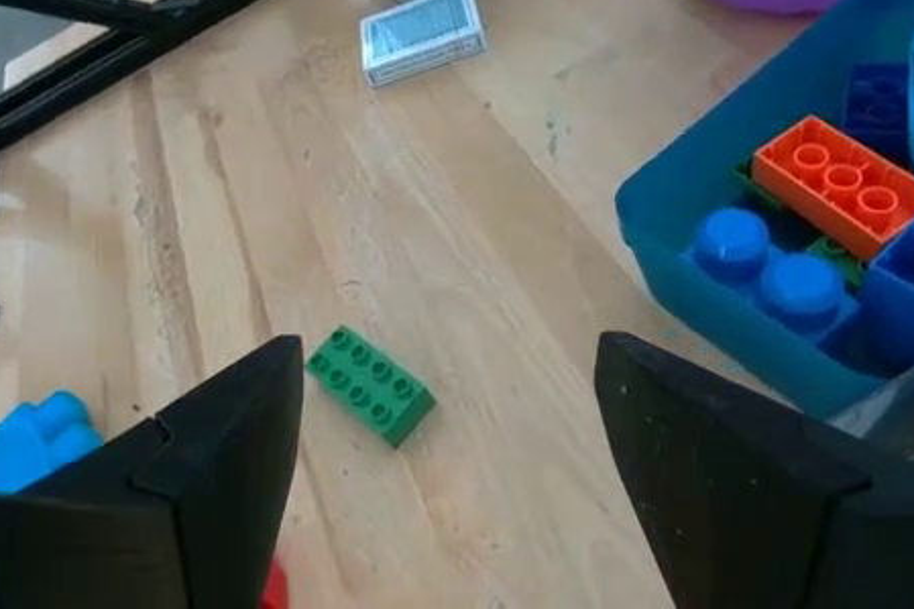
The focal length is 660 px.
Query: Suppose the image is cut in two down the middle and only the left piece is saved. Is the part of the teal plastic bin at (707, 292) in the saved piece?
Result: no
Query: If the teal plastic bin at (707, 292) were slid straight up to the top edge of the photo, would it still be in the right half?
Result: yes
